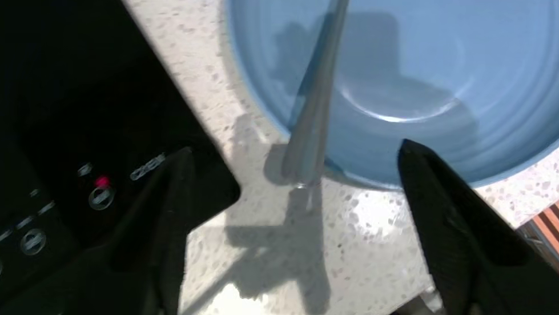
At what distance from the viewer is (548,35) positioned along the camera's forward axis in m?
0.209

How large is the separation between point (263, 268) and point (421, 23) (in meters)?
0.163

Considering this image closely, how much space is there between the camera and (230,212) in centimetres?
20.9

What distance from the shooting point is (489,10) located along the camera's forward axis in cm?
21.3

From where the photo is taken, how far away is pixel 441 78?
0.212 metres

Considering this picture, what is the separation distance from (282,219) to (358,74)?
0.303ft

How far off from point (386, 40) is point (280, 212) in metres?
0.114

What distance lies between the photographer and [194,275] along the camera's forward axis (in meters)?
0.202

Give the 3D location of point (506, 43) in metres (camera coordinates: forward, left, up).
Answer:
(0.211, -0.124, 0.062)

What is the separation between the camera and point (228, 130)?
216 mm

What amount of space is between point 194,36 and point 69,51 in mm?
75

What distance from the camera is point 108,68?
0.217 meters

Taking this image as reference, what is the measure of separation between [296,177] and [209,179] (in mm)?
49

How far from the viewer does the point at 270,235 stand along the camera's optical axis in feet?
0.677

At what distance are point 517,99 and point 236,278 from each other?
181mm

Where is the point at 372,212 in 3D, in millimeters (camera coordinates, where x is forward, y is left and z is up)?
(208, -51, -31)

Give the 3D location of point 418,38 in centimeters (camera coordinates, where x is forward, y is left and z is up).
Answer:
(21.4, -7.7, 6.6)

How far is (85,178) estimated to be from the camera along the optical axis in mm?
206
